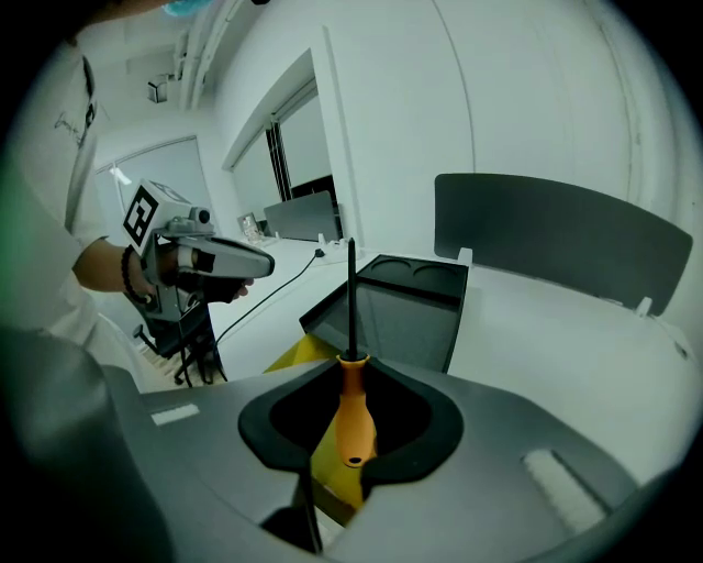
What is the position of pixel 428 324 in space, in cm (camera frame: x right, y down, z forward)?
(10.3, 6.3, 21.0)

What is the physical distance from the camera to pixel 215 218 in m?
1.861

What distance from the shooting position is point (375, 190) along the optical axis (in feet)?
2.007

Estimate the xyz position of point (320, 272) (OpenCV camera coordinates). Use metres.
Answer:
(-0.113, -0.022, 0.557)

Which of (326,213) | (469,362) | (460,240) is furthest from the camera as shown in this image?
(326,213)

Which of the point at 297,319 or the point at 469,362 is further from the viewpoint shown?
the point at 297,319

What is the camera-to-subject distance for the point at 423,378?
0.073 meters

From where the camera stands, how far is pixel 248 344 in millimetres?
305

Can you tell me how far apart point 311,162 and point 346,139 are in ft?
1.684

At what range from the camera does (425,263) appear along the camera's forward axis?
1.063ft

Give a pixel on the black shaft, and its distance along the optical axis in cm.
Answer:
(352,298), 11.3 cm

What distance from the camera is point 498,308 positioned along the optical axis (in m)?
0.275

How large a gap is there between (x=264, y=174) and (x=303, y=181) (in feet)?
1.930

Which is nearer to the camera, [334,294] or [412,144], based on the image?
[334,294]

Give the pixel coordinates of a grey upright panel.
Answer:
(560, 236)

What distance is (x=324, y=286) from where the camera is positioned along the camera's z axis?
46.8 centimetres

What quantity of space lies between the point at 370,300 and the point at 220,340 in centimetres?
36.8

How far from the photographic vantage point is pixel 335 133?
0.563 m

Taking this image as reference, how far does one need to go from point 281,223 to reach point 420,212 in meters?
0.909
